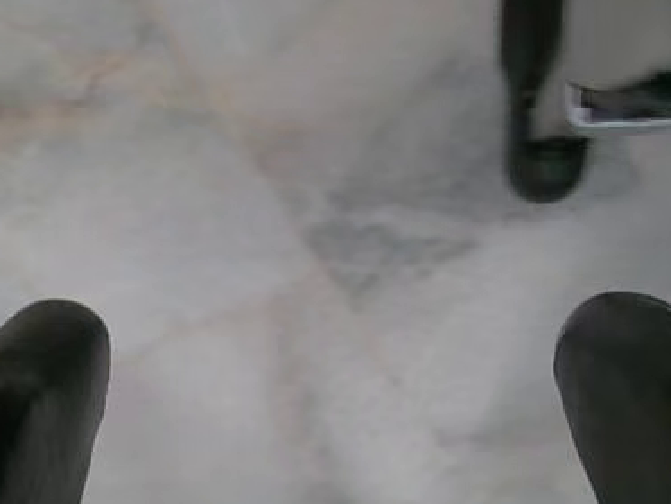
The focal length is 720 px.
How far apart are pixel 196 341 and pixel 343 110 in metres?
0.229

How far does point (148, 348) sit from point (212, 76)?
0.776 ft

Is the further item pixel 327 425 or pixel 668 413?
pixel 327 425

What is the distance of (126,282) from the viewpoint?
603 mm

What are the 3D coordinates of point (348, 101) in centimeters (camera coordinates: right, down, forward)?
(1.0, -11.7, 57.3)

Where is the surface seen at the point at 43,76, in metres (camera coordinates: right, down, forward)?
(-0.239, -0.144, 0.580)

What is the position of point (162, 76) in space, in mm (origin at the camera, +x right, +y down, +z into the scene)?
(-140, -141, 578)

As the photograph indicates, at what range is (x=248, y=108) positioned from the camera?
1.891 feet

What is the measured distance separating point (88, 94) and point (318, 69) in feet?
0.621

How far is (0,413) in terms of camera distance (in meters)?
0.066

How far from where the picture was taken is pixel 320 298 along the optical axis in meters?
0.598

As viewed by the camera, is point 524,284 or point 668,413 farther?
point 524,284

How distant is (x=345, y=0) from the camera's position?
560 millimetres

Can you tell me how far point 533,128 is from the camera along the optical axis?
1.706 feet

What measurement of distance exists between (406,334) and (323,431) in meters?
0.113

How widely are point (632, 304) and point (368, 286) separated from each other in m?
0.493

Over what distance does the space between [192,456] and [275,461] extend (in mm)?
75

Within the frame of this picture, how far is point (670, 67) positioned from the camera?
0.272m

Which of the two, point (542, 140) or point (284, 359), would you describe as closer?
point (542, 140)

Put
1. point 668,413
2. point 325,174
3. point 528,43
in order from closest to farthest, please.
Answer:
point 668,413, point 528,43, point 325,174

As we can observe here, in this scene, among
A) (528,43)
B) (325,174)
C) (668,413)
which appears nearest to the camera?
(668,413)

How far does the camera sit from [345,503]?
625 millimetres

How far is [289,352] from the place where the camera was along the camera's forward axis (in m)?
0.606
